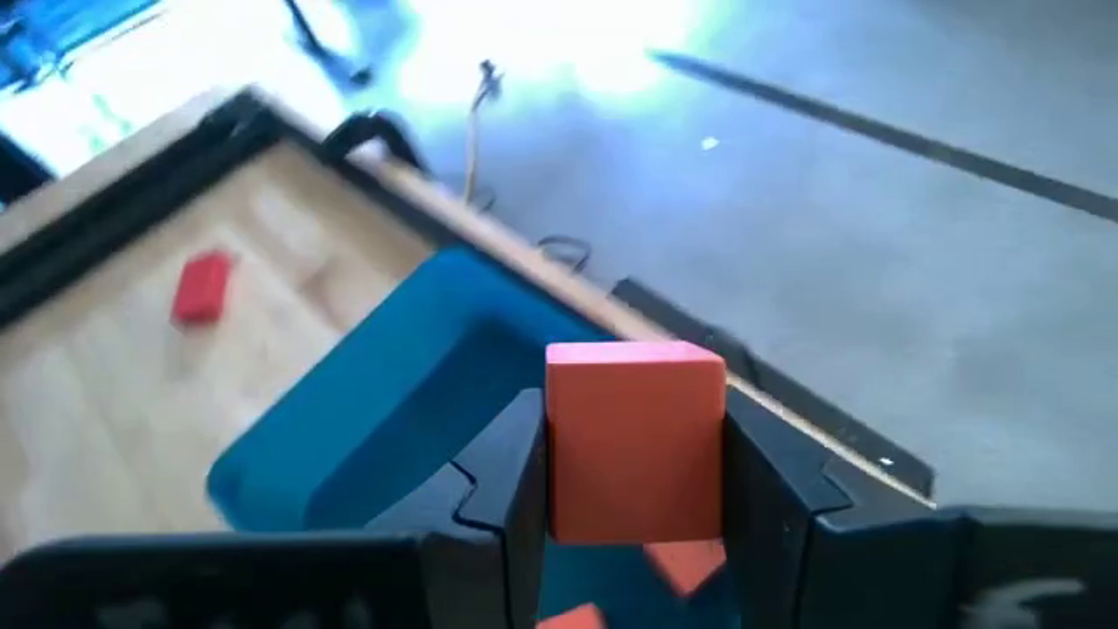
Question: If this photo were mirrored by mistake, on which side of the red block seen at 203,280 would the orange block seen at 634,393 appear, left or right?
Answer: left

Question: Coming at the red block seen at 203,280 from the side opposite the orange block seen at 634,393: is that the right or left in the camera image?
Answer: left

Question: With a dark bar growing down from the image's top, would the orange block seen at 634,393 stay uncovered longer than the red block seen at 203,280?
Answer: yes

